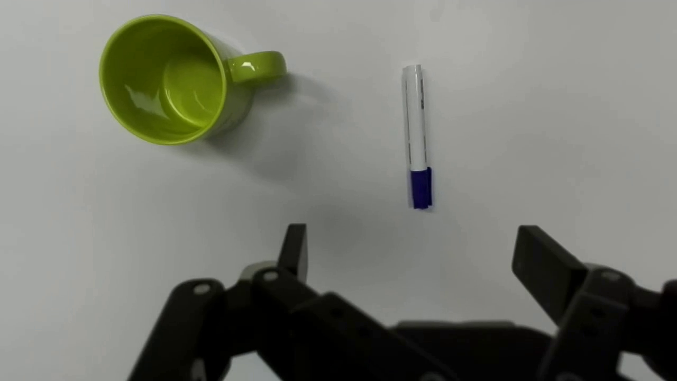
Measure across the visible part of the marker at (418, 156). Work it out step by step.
True size ≈ 13.1 cm
Edge pixels: (411, 65), (423, 208)
Size in pixels = √((423 - 411)² + (208 - 65)²) = 144 px
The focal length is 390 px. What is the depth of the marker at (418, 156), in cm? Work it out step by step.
Depth = focal length × true size / size in pixels = 390 × 13.1 / 144 = 35.5 cm
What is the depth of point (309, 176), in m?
0.370
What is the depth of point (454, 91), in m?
0.353
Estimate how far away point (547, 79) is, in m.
0.351
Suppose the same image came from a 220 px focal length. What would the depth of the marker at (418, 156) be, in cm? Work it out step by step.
Depth = focal length × true size / size in pixels = 220 × 13.1 / 144 = 20.0 cm
